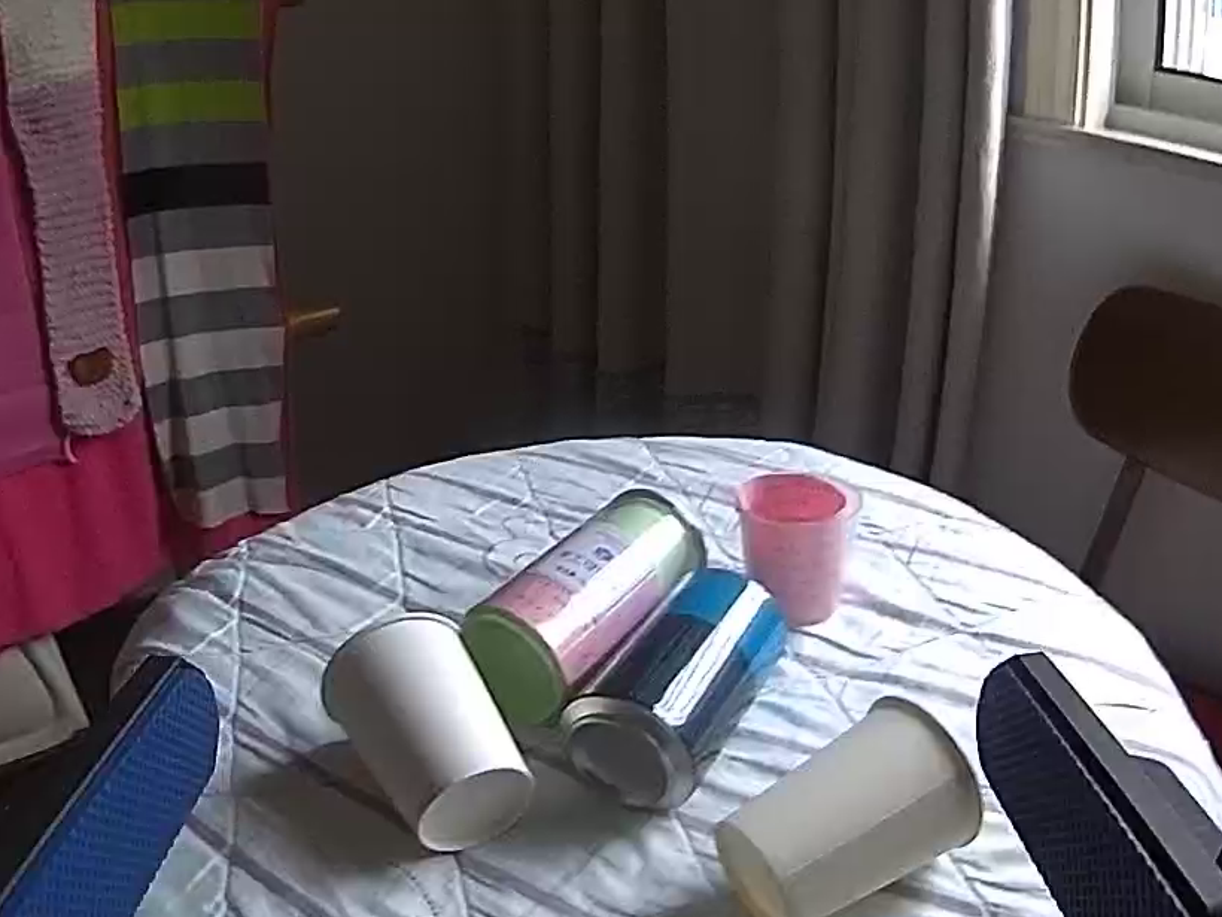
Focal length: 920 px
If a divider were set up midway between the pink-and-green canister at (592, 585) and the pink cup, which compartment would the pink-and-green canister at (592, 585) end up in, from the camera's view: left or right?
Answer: Left
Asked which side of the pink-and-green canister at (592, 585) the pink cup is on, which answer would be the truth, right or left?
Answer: Right
